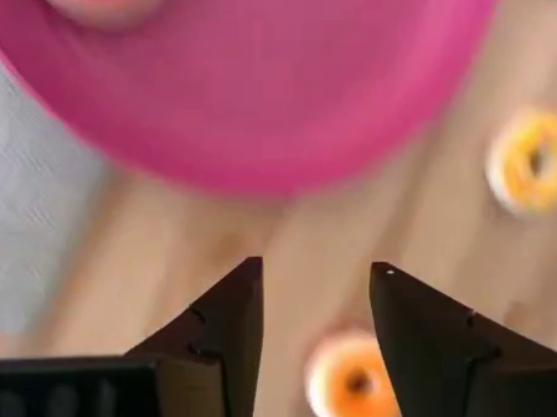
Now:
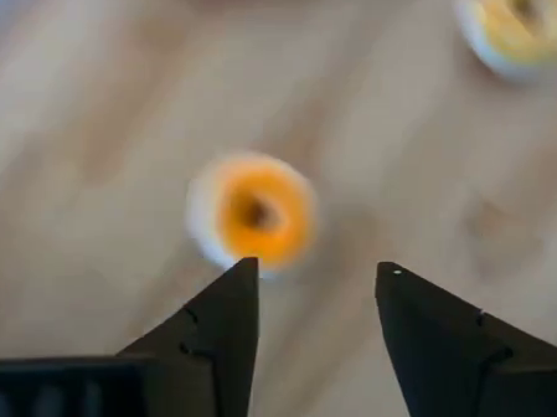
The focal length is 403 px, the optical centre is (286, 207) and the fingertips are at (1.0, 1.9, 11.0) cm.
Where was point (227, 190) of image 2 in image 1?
[341, 373]
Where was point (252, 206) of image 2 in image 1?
[357, 380]
